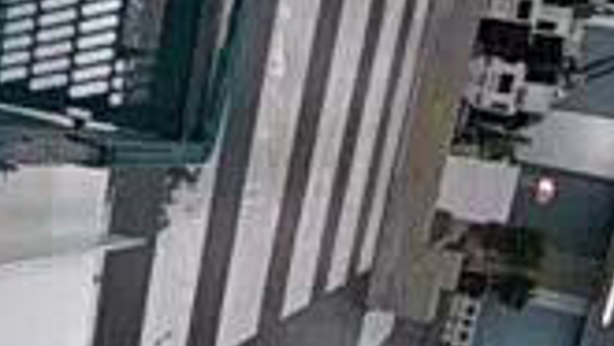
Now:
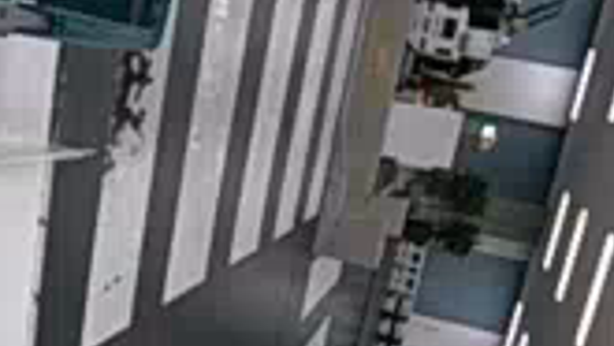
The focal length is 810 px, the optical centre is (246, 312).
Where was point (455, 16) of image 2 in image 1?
[512, 71]
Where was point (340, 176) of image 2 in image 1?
[394, 231]
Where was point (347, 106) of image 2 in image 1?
[401, 163]
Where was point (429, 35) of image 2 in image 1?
[485, 89]
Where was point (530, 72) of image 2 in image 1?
[589, 125]
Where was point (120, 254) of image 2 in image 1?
[173, 310]
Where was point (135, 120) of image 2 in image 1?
[190, 179]
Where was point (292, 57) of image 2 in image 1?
[346, 116]
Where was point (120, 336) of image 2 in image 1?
out of view
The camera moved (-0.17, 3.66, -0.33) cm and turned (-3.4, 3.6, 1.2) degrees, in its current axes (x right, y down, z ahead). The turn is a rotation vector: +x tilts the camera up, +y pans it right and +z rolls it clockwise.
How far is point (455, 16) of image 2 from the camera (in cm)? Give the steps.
Same point in image 1: (512, 71)
Lens distortion: small
Corrected for the turn = (512, 71) rotated by (3.4, -3.6, -1.2) degrees = (456, 18)
Shift in y = 18 − 16 = 2 px, too small to triangulate
Depth ≈ 849.4 cm
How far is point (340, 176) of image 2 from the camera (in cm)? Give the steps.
Same point in image 1: (394, 231)
Lens distortion: small
Corrected for the turn = (394, 231) rotated by (3.4, -3.6, -1.2) degrees = (341, 181)
Shift in y = 181 − 176 = 5 px, too small to triangulate
Depth ≈ 679.4 cm
